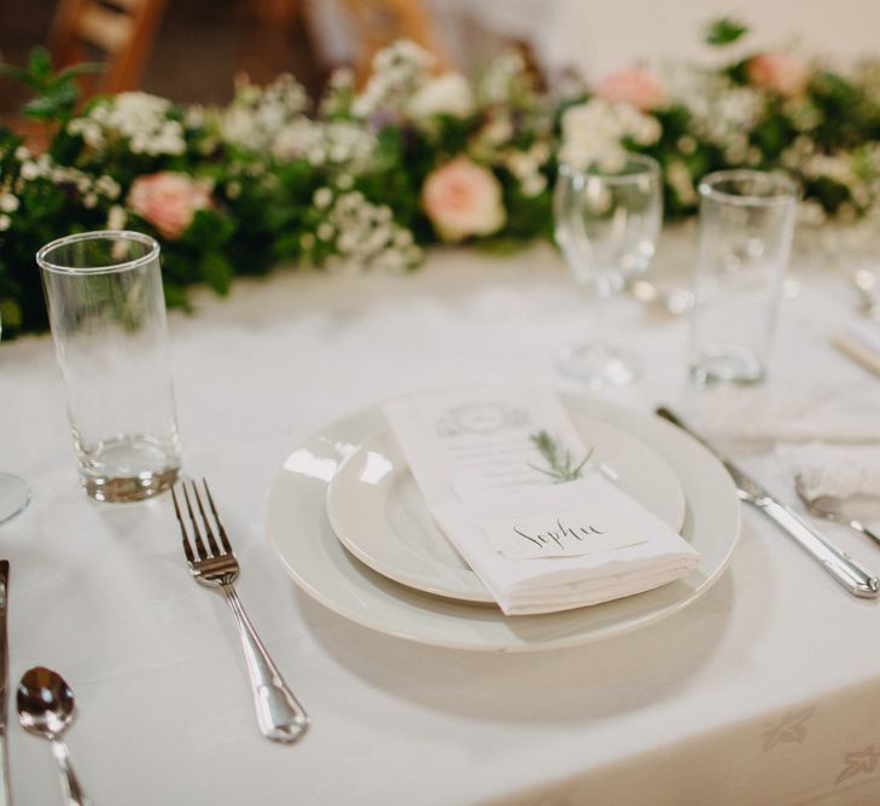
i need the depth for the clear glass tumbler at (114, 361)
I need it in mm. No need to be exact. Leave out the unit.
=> 821
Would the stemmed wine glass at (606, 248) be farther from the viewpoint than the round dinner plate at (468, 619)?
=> Yes
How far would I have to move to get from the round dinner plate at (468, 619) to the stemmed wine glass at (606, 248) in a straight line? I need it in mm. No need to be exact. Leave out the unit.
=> 412
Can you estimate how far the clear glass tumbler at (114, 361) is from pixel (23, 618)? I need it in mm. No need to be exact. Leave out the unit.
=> 163
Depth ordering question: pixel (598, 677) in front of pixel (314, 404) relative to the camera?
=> Yes
